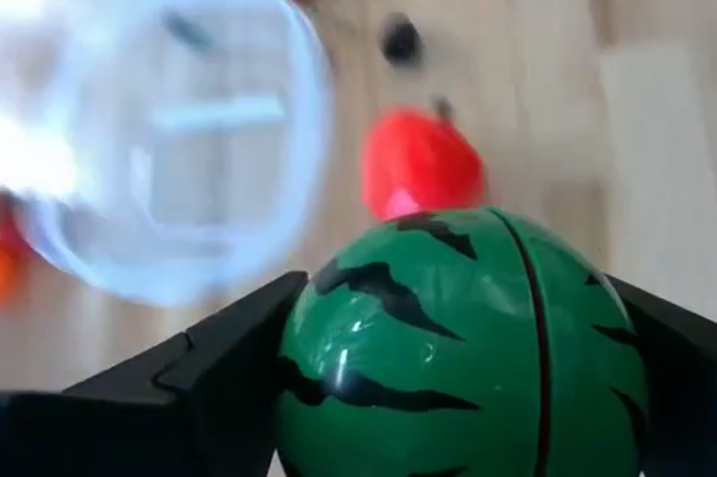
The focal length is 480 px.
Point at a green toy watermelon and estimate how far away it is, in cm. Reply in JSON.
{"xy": [461, 371], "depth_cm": 6.3}
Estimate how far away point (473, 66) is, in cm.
27.1
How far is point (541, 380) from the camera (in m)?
0.063
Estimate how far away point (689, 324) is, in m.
0.079
